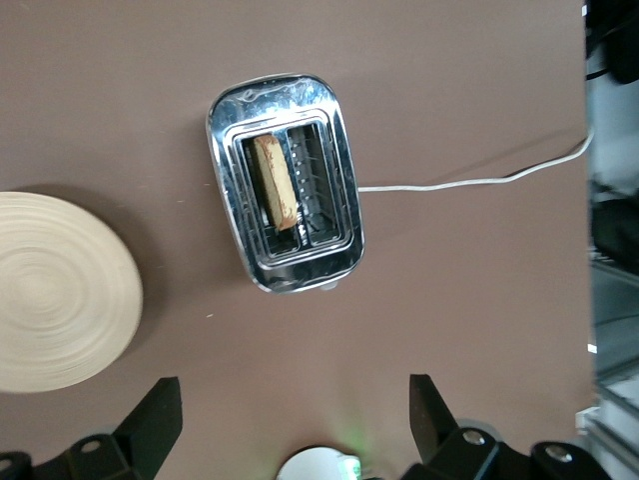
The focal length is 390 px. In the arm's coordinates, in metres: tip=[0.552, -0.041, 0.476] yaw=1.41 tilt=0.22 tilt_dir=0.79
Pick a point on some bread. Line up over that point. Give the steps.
Bread: at (272, 182)
Spot straight below the gripper: (262, 231)
Offset right in the image ≈ 0.012 m
Offset up in the image ≈ 0.058 m
Image right, in the arm's axes = (cos(yaw), sin(yaw)) = (cos(1.41), sin(1.41)) = (0.160, 0.987)
Image up, in the arm's axes = (-sin(yaw), cos(yaw)) = (-0.987, 0.160)
Move = offset right × image right + offset up × image up = 0.012 × (0.160, 0.987) + 0.058 × (-0.987, 0.160) = (-0.055, 0.021) m
Target = tip + move = (0.552, -0.041) + (-0.055, 0.021) = (0.497, -0.020) m
Length of the move = √((-0.055)² + 0.021²) = 0.059 m
Lined up already (within 0.02 m)? 0.059 ≥ 0.02, so no
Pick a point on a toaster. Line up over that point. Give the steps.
Toaster: at (290, 263)
Spot straight below the gripper: (262, 231)
Offset right in the image ≈ 0.031 m
Offset up in the image ≈ -0.042 m
Image right, in the arm's axes = (cos(yaw), sin(yaw)) = (cos(1.41), sin(1.41)) = (0.160, 0.987)
Image up, in the arm's axes = (-sin(yaw), cos(yaw)) = (-0.987, 0.160)
Move = offset right × image right + offset up × image up = 0.031 × (0.160, 0.987) + (-0.042) × (-0.987, 0.160) = (0.046, 0.024) m
Target = tip + move = (0.552, -0.041) + (0.046, 0.024) = (0.598, -0.017) m
Length of the move = √(0.046² + 0.024²) = 0.052 m
Lined up already (within 0.02 m)? 0.052 ≥ 0.02, so no
